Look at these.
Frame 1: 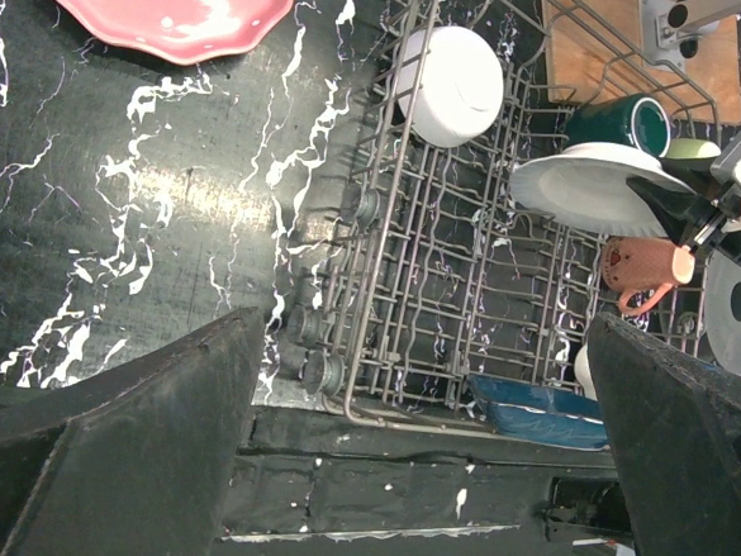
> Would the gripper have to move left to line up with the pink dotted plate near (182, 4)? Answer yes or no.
Yes.
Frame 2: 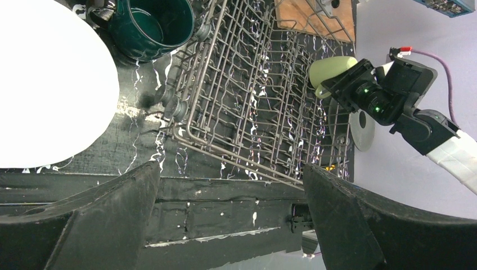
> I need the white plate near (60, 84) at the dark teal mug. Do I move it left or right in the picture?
Right.
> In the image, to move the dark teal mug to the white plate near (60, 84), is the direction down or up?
Down.
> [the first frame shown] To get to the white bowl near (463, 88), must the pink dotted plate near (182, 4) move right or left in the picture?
Right.
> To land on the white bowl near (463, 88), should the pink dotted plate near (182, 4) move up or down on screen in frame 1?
Down.
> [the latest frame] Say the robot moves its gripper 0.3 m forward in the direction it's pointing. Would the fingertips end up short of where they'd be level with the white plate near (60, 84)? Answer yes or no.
No.
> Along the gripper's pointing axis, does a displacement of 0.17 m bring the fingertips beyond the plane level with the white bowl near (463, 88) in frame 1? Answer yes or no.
No.
